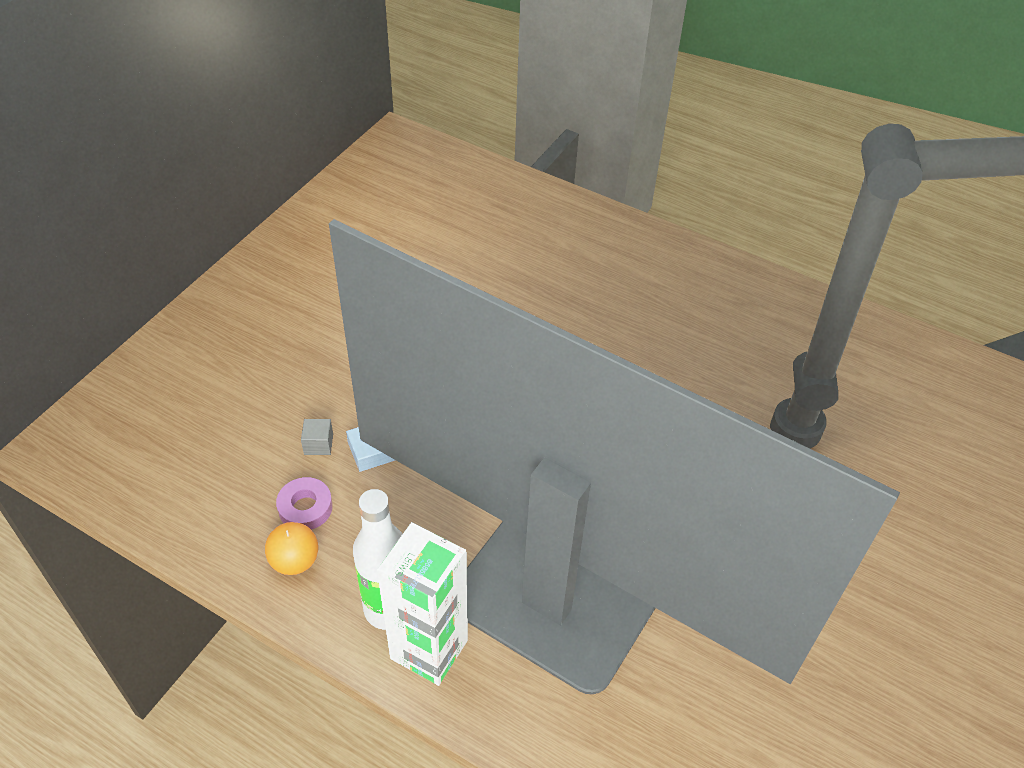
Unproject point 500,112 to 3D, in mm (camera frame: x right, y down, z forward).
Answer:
(-37, -881, 3303)

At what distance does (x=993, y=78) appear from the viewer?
10.545 feet

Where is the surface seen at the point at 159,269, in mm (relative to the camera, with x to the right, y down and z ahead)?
(-516, -167, 1488)

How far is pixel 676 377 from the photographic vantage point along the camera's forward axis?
1473 millimetres

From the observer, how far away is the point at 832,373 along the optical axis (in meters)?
1.293

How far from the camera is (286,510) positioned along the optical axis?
4.227 feet

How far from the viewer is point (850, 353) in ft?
4.960

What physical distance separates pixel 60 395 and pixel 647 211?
195.6 centimetres

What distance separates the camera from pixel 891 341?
1530mm

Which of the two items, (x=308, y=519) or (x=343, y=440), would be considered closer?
(x=308, y=519)

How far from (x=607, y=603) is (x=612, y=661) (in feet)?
0.243

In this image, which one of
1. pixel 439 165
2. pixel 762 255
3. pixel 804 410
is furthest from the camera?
pixel 762 255

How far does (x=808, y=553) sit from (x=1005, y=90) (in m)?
2.882

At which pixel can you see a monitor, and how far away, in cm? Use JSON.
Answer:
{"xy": [599, 479], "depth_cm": 100.4}

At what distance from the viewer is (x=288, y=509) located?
1.290 meters

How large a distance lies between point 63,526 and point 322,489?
497mm

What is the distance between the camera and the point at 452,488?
1.190 meters

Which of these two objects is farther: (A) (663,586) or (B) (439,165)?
(B) (439,165)
